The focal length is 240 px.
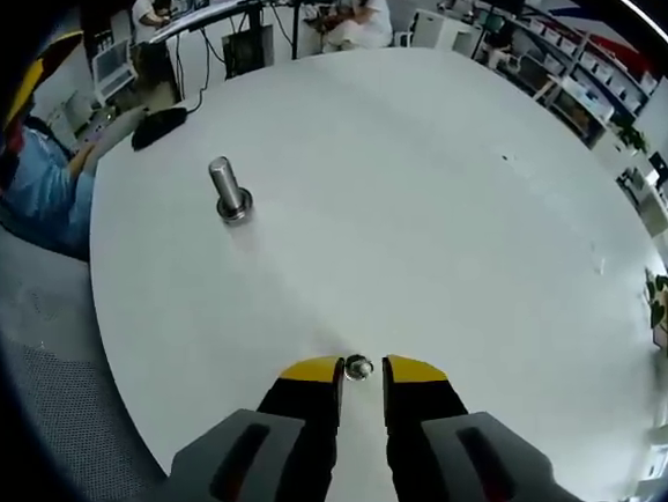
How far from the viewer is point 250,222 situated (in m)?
0.226

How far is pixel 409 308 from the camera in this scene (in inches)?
7.59

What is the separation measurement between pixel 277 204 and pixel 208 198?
83 millimetres

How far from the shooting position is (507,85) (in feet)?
1.773

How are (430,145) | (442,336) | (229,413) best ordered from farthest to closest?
1. (430,145)
2. (442,336)
3. (229,413)

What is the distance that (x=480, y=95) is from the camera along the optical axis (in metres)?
0.425

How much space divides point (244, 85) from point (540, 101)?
3.631 m

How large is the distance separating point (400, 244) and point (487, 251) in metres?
0.099

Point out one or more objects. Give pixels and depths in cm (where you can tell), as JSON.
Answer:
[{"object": "round white table", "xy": [430, 204], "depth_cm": 24.5}, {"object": "black computer mouse", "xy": [158, 125]}, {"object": "small round silver metal washer", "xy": [357, 368], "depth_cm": 15.9}]

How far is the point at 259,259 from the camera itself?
0.209 metres

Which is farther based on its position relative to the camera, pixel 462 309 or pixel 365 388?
pixel 462 309

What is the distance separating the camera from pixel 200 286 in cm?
19.4

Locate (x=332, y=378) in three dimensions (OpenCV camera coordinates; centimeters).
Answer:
(-0.2, 5.2, 8.9)

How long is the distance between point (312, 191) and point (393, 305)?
13.8 centimetres

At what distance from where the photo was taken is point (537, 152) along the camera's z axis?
0.335 meters

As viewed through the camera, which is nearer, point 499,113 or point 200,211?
point 200,211

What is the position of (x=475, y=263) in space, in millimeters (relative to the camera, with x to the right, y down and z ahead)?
(140, 12, 214)

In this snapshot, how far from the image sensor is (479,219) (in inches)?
9.42
